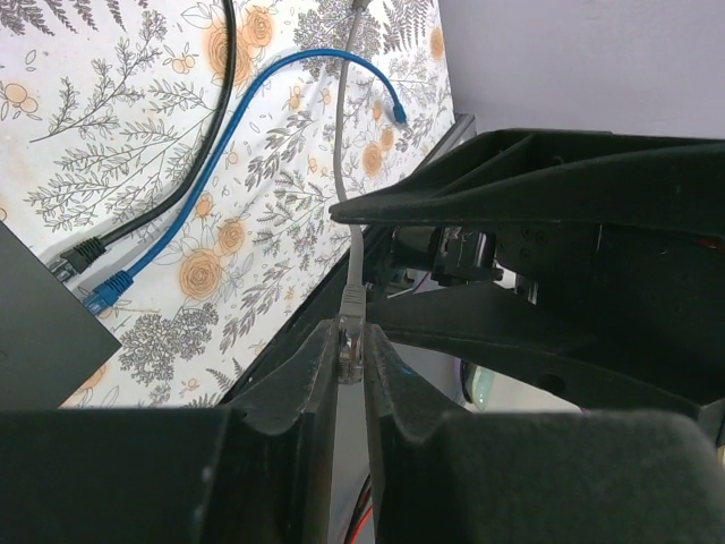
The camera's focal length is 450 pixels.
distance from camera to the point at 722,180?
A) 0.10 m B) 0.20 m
A
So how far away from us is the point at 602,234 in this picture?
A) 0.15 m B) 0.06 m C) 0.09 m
A
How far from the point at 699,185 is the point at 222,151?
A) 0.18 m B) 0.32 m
B
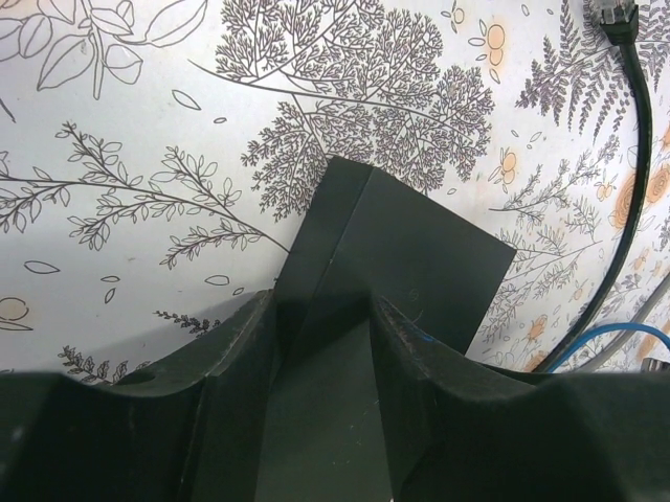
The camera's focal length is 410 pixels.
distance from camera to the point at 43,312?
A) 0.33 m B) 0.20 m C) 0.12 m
C
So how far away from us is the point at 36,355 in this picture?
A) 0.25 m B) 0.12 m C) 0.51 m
B
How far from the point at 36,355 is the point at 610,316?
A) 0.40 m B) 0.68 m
A
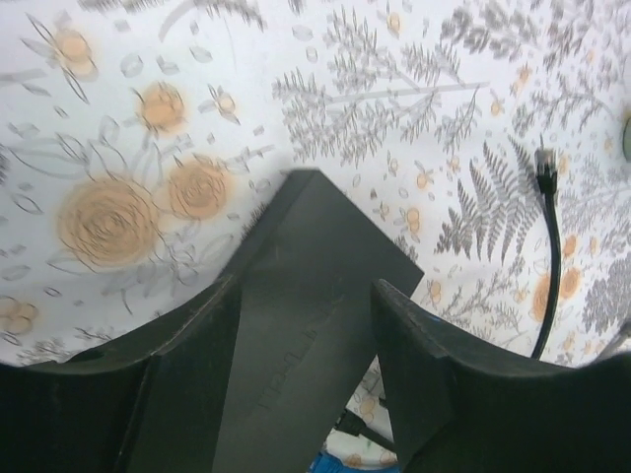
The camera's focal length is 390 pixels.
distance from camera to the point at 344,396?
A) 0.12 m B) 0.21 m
B
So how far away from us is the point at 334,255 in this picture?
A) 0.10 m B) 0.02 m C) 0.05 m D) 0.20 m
D
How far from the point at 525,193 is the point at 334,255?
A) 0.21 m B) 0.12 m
A
